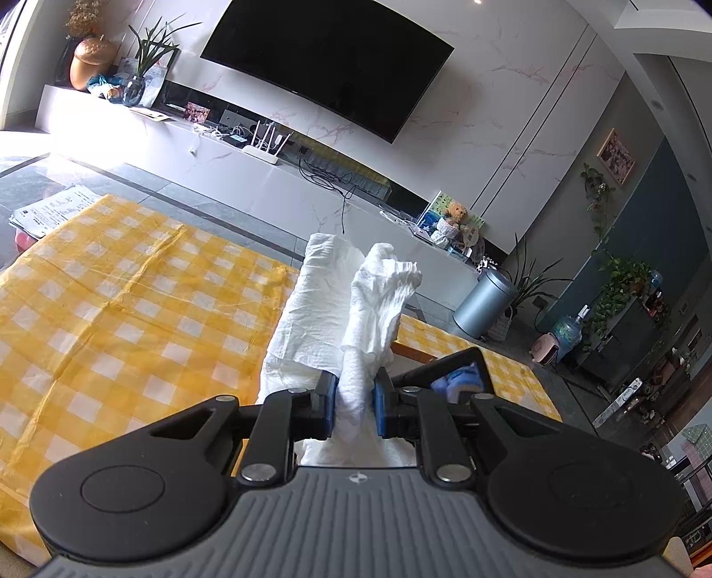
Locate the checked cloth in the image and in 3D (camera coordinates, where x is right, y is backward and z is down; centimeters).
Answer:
(111, 289), at (-30.4, -32.9, -0.9)

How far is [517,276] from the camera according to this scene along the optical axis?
87.33 inches

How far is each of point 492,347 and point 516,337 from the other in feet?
1.761

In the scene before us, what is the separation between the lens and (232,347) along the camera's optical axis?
0.379m

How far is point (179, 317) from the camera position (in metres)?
0.366

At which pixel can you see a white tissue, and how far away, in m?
(378, 307), 0.142 m

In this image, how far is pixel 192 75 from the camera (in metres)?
1.383

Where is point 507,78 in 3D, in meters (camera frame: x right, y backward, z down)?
(0.882, -1.511, -1.292)

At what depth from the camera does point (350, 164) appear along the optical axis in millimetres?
1786

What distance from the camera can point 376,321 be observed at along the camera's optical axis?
13.9cm

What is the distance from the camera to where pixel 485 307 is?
1829mm

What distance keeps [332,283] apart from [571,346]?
2894 millimetres

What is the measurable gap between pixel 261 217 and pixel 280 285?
1.221 meters

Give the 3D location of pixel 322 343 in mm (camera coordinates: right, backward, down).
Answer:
(-15, -139, 20)

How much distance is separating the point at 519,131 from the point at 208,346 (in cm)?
208.0

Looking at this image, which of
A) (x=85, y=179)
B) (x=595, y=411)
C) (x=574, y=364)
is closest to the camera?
(x=85, y=179)

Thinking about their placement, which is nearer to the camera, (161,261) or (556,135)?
(161,261)

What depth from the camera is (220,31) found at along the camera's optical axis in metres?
1.190

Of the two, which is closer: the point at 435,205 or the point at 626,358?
the point at 435,205
